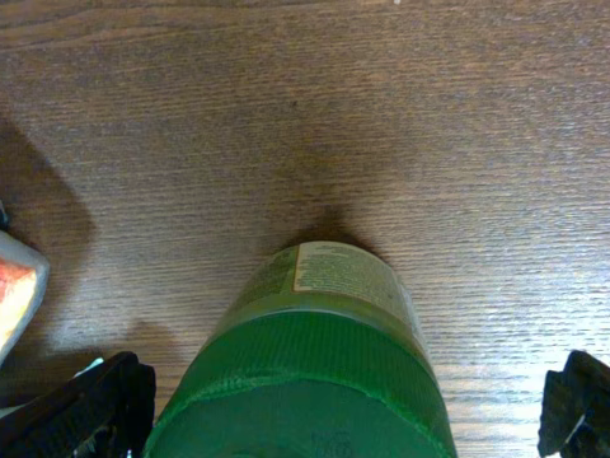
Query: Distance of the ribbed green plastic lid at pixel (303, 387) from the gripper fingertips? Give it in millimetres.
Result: 26 millimetres.
